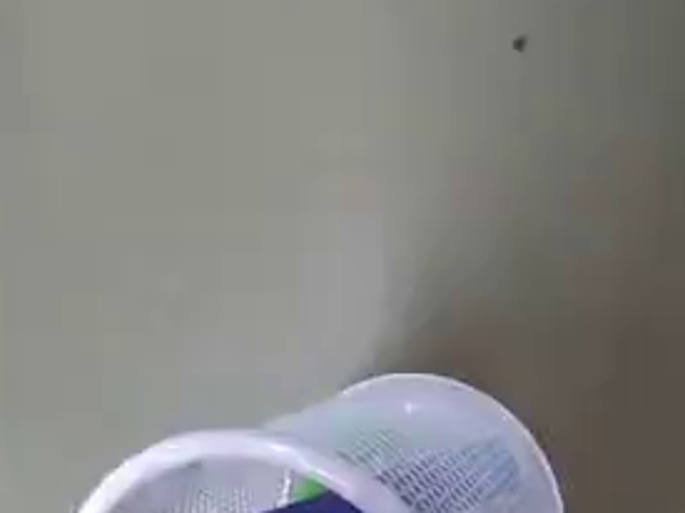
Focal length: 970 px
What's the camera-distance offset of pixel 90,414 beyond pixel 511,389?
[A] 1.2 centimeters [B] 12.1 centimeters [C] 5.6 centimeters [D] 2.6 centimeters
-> C
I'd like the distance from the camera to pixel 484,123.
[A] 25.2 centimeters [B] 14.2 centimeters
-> A
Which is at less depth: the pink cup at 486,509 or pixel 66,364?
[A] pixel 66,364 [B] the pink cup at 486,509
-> B
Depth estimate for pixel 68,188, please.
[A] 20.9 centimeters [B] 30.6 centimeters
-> B
